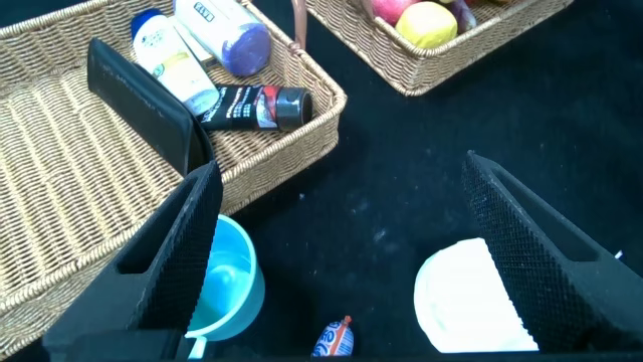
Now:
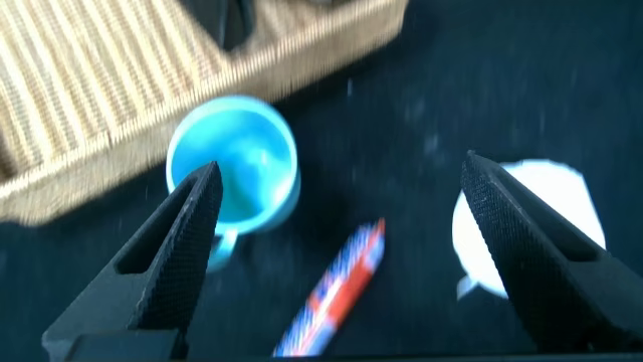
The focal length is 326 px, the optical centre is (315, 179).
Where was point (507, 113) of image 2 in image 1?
[437, 201]
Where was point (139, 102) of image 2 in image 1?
[104, 228]
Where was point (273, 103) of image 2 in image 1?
[234, 215]
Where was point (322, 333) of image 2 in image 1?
out of view
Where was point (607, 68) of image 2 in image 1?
[502, 159]
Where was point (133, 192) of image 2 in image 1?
hidden
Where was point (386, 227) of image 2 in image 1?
[352, 322]
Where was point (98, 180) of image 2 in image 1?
[53, 311]
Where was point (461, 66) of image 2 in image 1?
[391, 169]
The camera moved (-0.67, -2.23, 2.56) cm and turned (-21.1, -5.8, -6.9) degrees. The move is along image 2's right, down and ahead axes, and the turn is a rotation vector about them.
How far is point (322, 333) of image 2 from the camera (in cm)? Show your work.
In image 1: out of view, so can't triangulate
Estimated depth ≈ 23.6 cm
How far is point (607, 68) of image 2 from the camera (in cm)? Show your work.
In image 1: (502, 159)
Lens distortion: small
Without the rotation = (502, 159) rotated by (21.1, 5.8, 6.9) degrees = (577, 54)
Disparity in x = 577 - 607 = -30 px
Pixels from centre = 577 - 315 = 262 px
Depth = (focal length * move right - pixels from centre * move ahead) / disparity = (326 * (-0.67) - 262 * 2.56) / (-30) = (-218.42 - 670.72) / (-30) = -889.14 / (-30) = 29.6 cm
